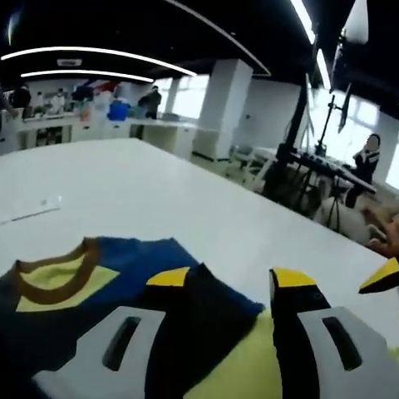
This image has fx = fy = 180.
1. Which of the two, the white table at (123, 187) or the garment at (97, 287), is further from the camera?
white table
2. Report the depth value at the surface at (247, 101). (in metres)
4.15
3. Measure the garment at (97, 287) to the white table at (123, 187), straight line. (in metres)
0.25
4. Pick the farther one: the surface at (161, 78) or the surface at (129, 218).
surface at (161, 78)
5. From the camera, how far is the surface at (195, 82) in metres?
4.54
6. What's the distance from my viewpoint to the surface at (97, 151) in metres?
0.58
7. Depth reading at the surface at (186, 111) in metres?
4.88
